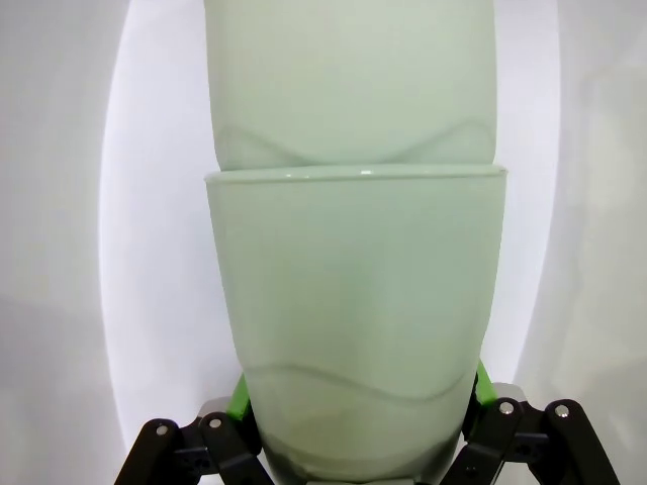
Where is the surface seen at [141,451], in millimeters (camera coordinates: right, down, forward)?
(-48, 53, 78)

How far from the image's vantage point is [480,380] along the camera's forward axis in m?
0.107

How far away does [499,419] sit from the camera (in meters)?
0.085

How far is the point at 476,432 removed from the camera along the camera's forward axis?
3.24 inches

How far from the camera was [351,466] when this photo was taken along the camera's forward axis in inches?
3.33

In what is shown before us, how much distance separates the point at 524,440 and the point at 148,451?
101mm

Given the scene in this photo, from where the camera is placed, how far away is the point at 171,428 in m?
0.088

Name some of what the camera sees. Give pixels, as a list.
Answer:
- held mint cup [353,323]
- white basket wall [62,202]

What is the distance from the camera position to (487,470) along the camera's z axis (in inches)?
2.74

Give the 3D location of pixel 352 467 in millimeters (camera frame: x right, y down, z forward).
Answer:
(7, 57, 85)

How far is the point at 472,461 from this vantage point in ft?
0.239

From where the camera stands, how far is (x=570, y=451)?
6.7cm
